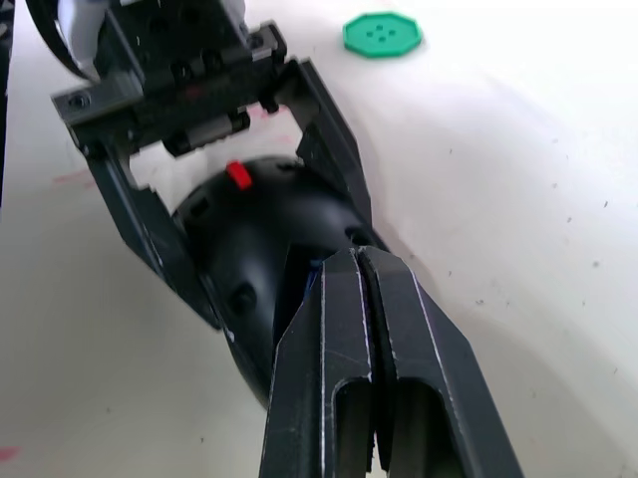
What's the range from the camera to the point at (351, 255)?
1. 0.042 metres
2. 0.092 metres
3. 0.203 metres
2.
Could you estimate how far the point at (563, 166) is from the camera?
1. 0.167 metres
2. 0.103 metres
3. 0.270 metres
1.
Now determine: the point at (436, 159) or the point at (125, 57), which is farther from the camera?
1. the point at (125, 57)
2. the point at (436, 159)
2.
